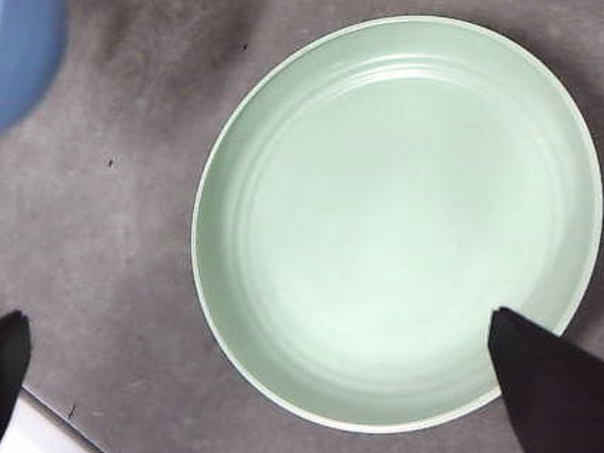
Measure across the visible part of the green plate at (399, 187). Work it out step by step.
Physical size ≈ 19.4 cm
Edge pixels: (243, 374), (547, 70)
Size in pixels = √((547 - 243)² + (374 - 70)²) = 430 px
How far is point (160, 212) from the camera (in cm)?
40.5
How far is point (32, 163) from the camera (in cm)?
48.6
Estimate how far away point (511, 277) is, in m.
0.283
